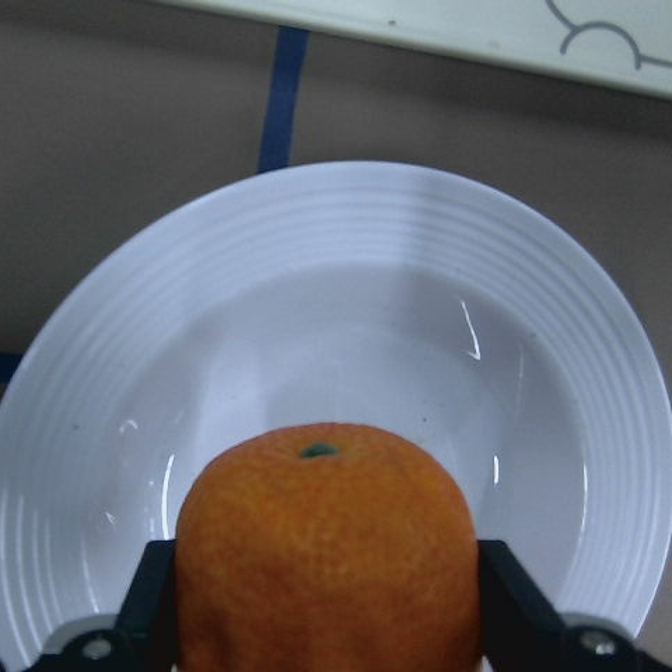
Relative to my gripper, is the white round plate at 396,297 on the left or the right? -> right
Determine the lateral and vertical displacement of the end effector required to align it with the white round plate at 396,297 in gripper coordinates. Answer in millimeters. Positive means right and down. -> [27, -65]
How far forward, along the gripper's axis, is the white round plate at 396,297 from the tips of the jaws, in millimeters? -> 54
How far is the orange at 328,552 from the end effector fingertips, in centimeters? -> 3.4
